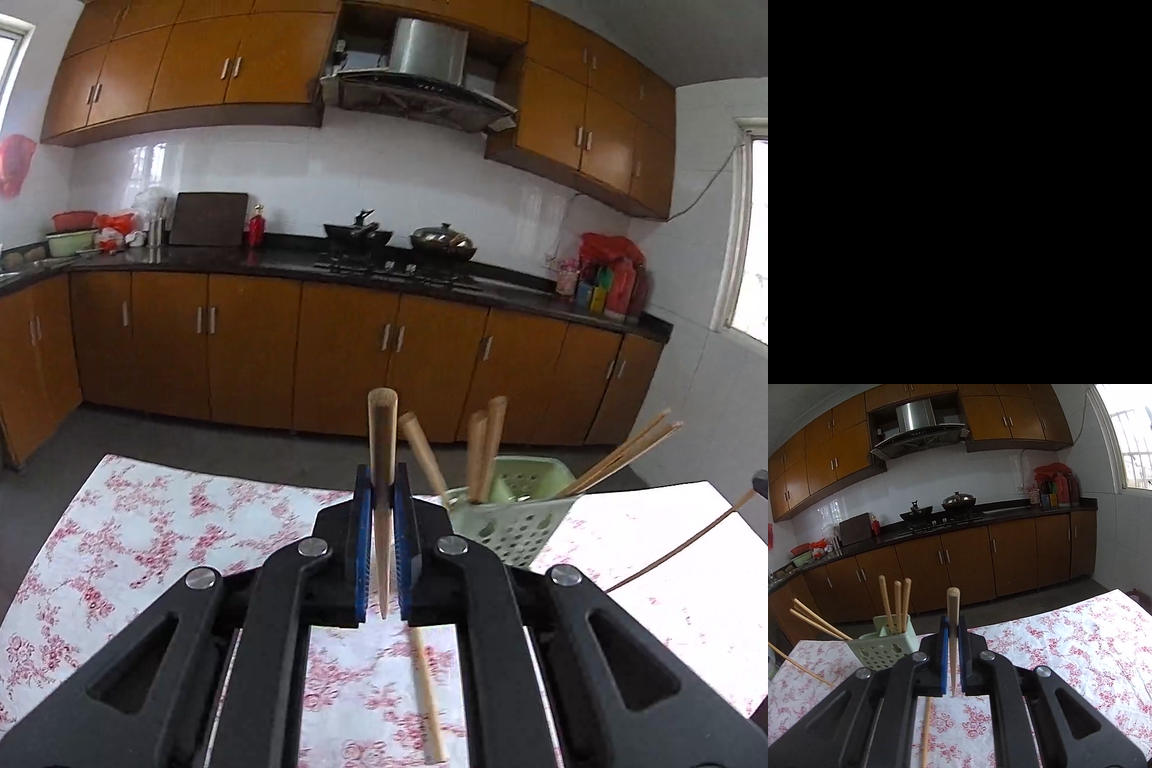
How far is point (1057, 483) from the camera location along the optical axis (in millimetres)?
1435

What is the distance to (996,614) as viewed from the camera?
1490mm

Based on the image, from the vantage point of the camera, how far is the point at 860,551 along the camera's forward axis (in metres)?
1.350

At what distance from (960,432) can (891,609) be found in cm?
174.1

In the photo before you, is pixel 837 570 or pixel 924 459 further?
pixel 924 459

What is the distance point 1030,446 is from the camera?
1449 mm

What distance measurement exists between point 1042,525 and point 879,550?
1368 mm

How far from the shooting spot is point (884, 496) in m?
1.698

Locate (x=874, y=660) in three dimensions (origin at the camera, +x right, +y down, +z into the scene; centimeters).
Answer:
(-16.3, 16.3, 29.5)

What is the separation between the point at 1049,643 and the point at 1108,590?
64.88 inches

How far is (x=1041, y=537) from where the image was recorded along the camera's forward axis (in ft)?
4.622

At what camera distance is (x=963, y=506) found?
146.5cm

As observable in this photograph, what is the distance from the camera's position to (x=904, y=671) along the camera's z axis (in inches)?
2.42

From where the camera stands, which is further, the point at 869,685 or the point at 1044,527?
the point at 1044,527

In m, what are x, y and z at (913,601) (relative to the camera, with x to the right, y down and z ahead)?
(-0.409, 0.229, 1.565)

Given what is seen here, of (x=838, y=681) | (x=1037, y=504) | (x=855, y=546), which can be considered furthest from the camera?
(x=1037, y=504)

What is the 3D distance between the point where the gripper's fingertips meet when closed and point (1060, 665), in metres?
0.307

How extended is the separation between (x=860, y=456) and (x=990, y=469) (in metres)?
1.309

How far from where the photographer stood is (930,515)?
5.057ft

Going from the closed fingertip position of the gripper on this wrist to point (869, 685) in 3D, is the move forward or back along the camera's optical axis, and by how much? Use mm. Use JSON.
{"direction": "back", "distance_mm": 76}

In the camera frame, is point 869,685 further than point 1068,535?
No

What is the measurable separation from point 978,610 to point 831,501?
2.089 metres

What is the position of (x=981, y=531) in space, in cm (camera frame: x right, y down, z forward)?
(16.2, -33.7, 136.8)

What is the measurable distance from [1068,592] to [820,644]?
1856 mm

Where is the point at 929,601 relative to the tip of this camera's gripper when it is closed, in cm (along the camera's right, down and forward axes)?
(-26.6, 18.2, 144.4)

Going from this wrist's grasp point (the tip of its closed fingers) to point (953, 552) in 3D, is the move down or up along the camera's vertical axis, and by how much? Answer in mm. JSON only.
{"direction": "up", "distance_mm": 217}

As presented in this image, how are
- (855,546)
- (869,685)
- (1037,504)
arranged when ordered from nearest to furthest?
(869,685), (855,546), (1037,504)
